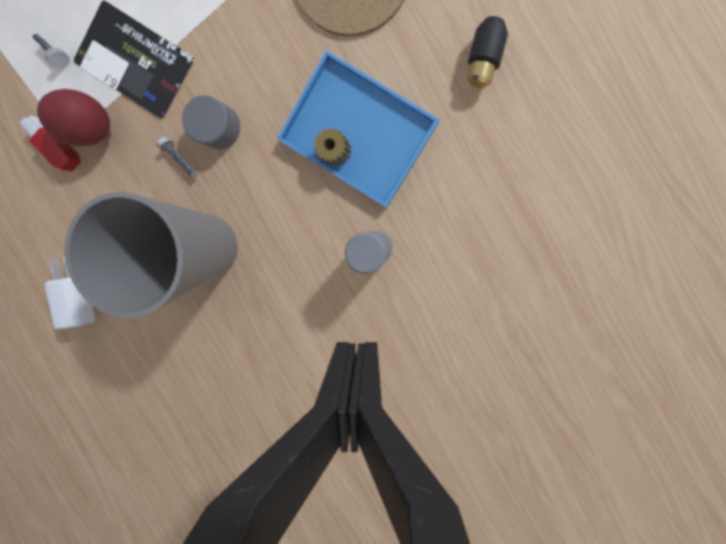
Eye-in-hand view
Input: How much should the hand move in the plane perpendicular to the gripper's axis to point right at the plug @ x=487, y=50? Report lengths in meters. Round it.
Output: 0.07 m to the right, 0.11 m up.
Input: The bolt @ x=174, y=153 or the gear — which is the hand nearer to?
Output: The gear.
Input: Where is the cylinder @ x=211, y=121 left-right relative to the gripper fingers, and how far? Report lengths in meters. Round it.
Output: 0.12 m to the left.
Input: Gripper aimed at point x=335, y=245, within 0.02 m?
Output: No.
Input: Based on this wrist cam shot, is the cup left of where the TCP is now?
Output: Yes.
